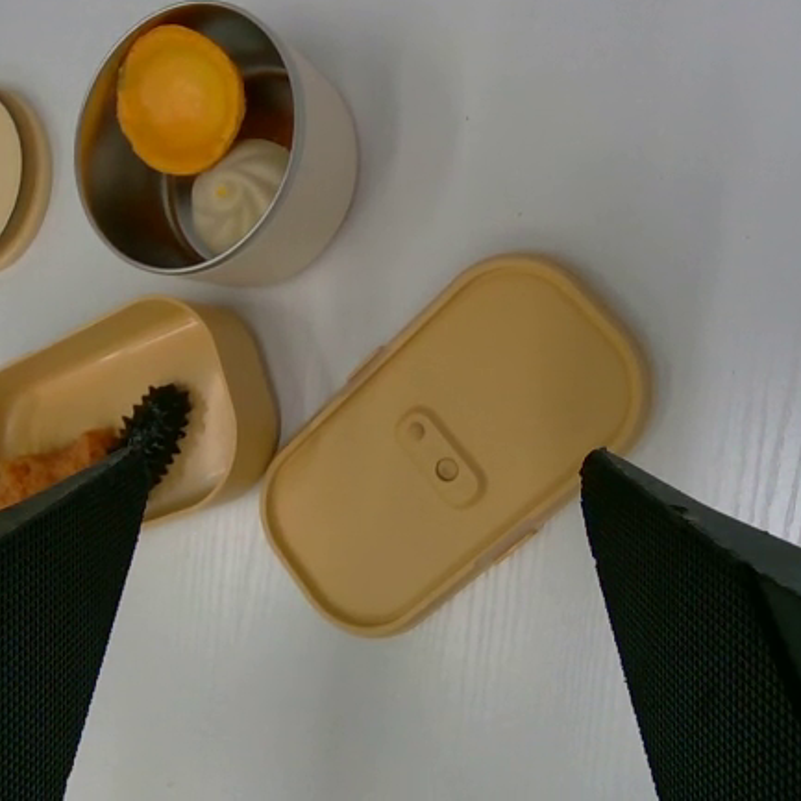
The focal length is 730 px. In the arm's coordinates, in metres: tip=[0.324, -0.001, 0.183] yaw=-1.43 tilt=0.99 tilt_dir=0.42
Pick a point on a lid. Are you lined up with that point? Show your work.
Lid: at (454, 444)
Spot straight below the gripper: (515, 436)
Gap right in the image: about -0.027 m
Gap up in the image: about -0.004 m
Image right, in the arm's axes = (cos(yaw), sin(yaw)) = (cos(-1.43), sin(-1.43)) = (0.140, -0.990)
Image up, in the arm's axes = (-sin(yaw), cos(yaw)) = (0.990, 0.140)
Move = gap right * image right + gap up * image up = -0.027 * (0.140, -0.990) + (-0.004) * (0.990, 0.140) = (-0.008, 0.026) m
Target = tip + move = (0.324, -0.001) + (-0.008, 0.026) = (0.316, 0.025) m
Length of the move = sqrt((-0.008)^2 + 0.026^2) = 0.027 m
Lined up (within 0.02 m)? 0.027 >= 0.02, so no
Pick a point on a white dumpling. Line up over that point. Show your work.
White dumpling: at (235, 191)
Spot straight below the gripper: (515, 436)
Gap right in the image: about -0.114 m
Gap up in the image: about 0.104 m
Image right, in the arm's axes = (cos(yaw), sin(yaw)) = (cos(-1.43), sin(-1.43)) = (0.140, -0.990)
Image up, in the arm's axes = (-sin(yaw), cos(yaw)) = (0.990, 0.140)
Move = gap right * image right + gap up * image up = -0.114 * (0.140, -0.990) + 0.104 * (0.990, 0.140) = (0.087, 0.127) m
Target = tip + move = (0.324, -0.001) + (0.087, 0.127) = (0.411, 0.126) m
Length of the move = sqrt(0.087^2 + 0.127^2) = 0.154 m
Lined up to begin with (within 0.02 m)? 0.154 >= 0.02, so no
